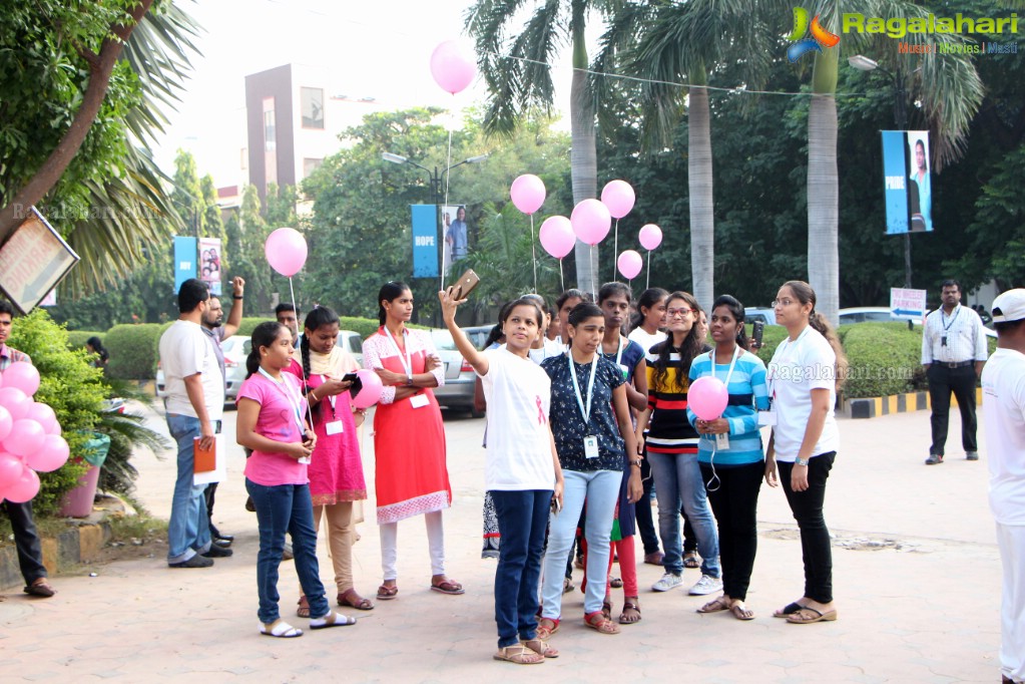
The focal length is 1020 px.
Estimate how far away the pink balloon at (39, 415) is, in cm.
516.8
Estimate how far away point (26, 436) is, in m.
4.93
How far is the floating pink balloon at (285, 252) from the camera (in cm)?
695.3
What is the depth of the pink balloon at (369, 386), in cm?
567.6
